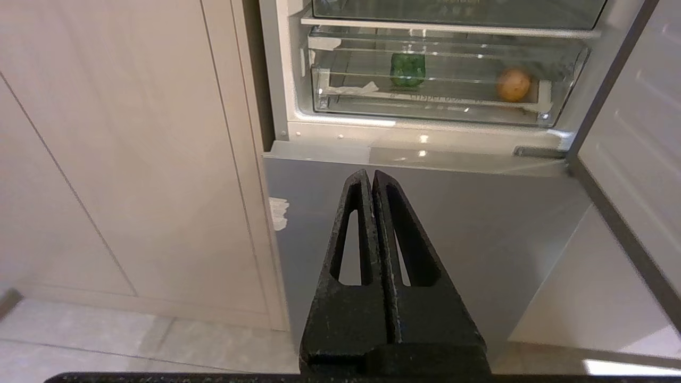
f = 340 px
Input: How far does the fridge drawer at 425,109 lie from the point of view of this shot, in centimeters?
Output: 65.0 cm.
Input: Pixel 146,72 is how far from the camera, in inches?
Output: 25.6 in.
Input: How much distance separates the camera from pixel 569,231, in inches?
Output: 26.1 in.
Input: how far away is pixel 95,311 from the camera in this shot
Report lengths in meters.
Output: 1.265 m.
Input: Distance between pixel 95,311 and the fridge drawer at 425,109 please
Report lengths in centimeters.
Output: 138.0 cm.
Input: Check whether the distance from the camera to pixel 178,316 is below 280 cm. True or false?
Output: True.
